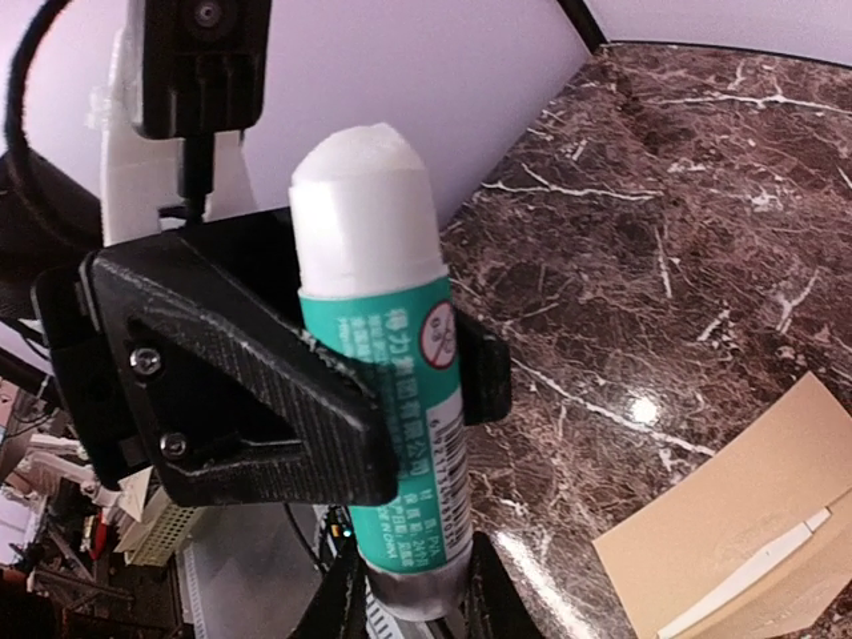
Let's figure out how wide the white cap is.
Around 2.0 cm
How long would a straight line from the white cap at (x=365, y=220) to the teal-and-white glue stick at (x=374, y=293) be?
Around 1.0 cm
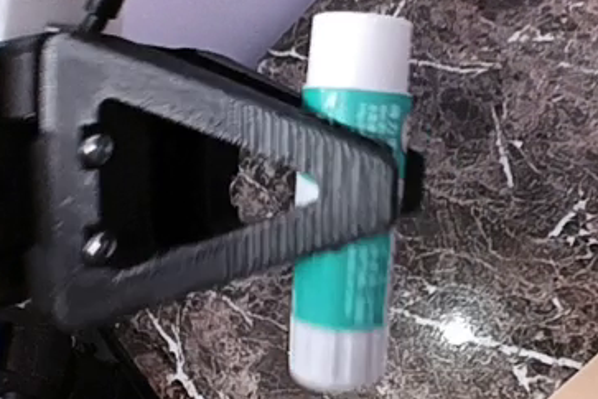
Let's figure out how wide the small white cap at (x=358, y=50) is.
Around 2.1 cm
